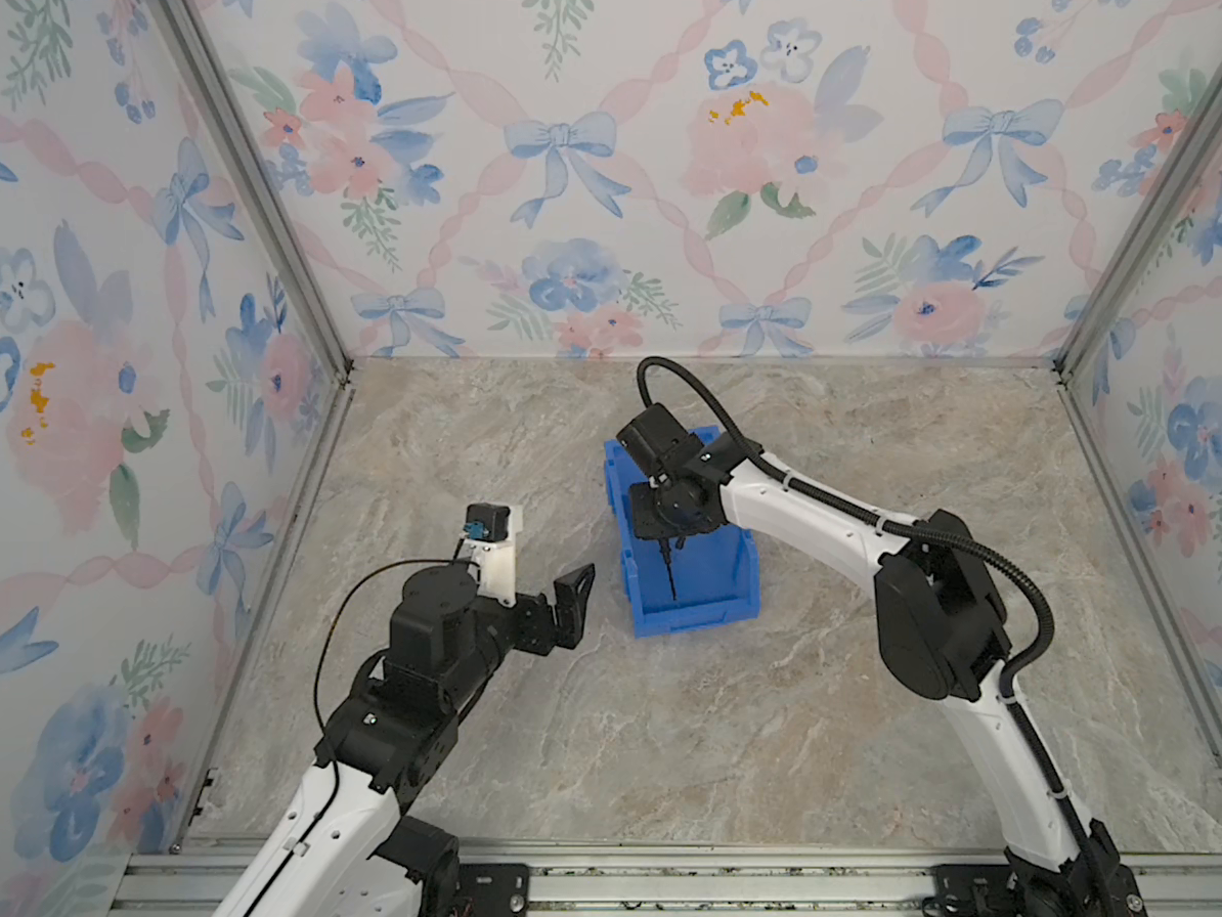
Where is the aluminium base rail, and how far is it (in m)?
(586, 904), 0.769 m
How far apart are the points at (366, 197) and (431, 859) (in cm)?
81.4
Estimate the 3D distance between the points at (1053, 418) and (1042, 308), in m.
0.172
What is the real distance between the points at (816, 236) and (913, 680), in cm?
67.8
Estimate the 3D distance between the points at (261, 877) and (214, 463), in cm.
58.5
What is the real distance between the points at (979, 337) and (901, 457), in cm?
28.1
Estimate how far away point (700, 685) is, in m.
0.901
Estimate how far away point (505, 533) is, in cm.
68.6
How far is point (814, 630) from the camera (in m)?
0.943
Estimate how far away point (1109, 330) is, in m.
1.164
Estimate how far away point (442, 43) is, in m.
0.891
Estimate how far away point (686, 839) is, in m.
0.797
